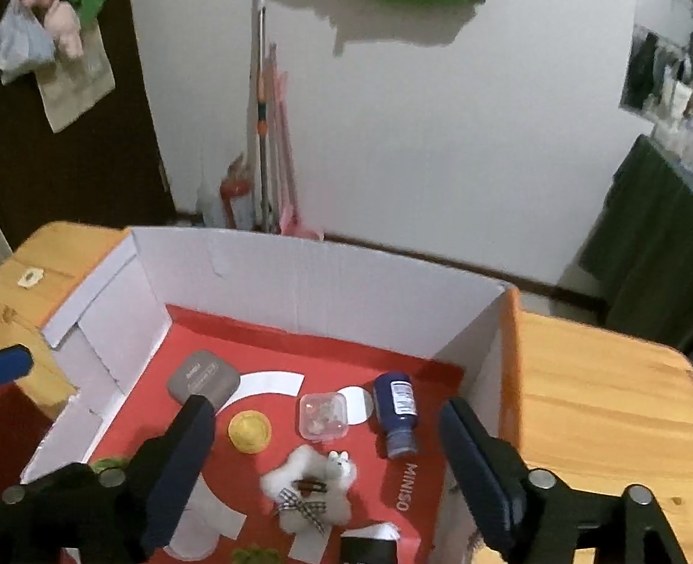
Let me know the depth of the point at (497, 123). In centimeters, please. It's about 103.3 centimeters away.
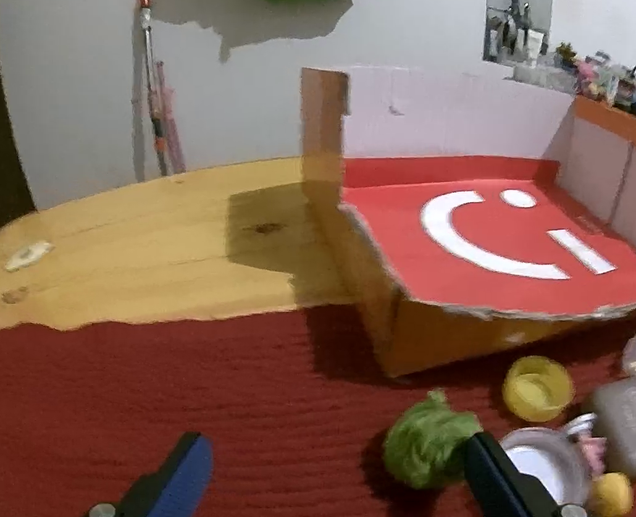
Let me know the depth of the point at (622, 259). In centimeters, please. It's about 23.7 centimeters away.
